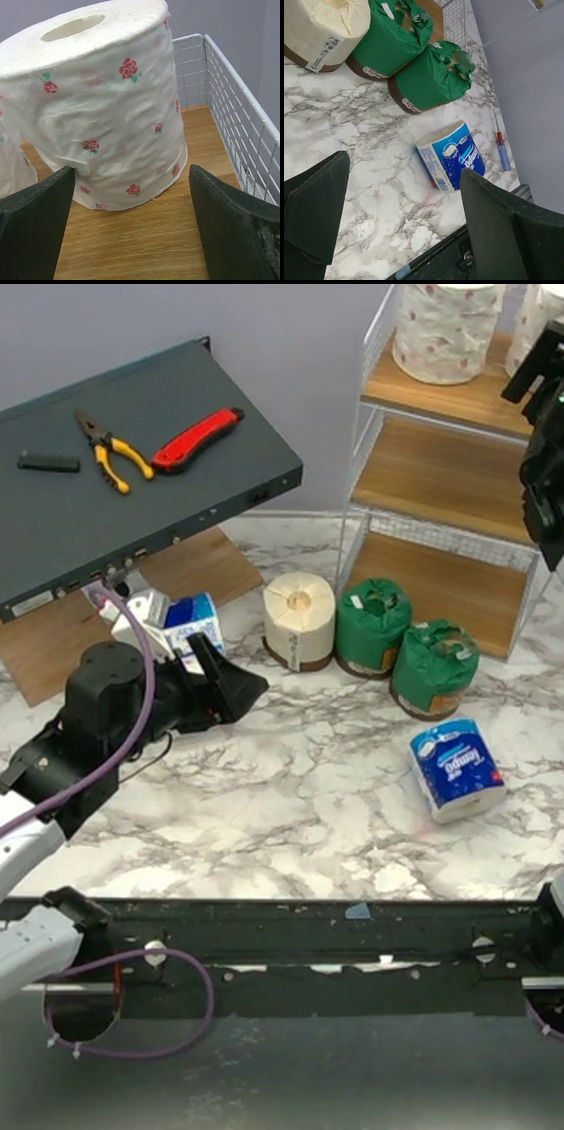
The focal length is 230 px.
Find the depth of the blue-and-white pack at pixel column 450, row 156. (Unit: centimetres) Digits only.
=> 42.9
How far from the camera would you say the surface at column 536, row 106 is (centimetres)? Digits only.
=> 74.1
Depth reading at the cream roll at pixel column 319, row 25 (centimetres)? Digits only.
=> 27.7
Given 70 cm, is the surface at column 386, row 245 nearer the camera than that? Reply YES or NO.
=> YES
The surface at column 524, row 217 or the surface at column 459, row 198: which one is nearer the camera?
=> surface at column 524, row 217
